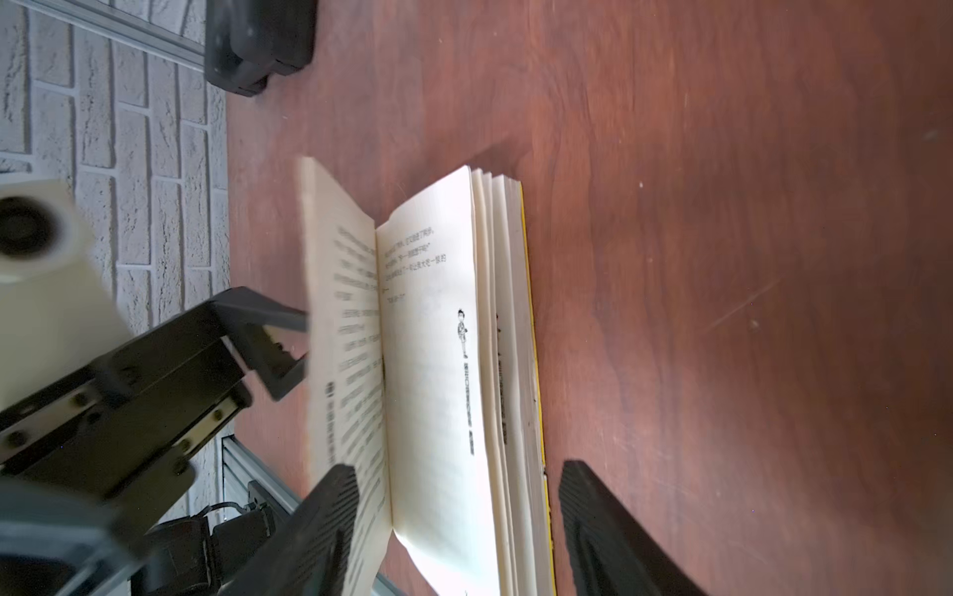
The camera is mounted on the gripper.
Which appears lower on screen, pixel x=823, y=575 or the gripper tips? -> pixel x=823, y=575
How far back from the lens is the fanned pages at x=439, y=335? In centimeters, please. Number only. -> 17.4
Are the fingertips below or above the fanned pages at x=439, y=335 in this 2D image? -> below
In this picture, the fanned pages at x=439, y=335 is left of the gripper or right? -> left
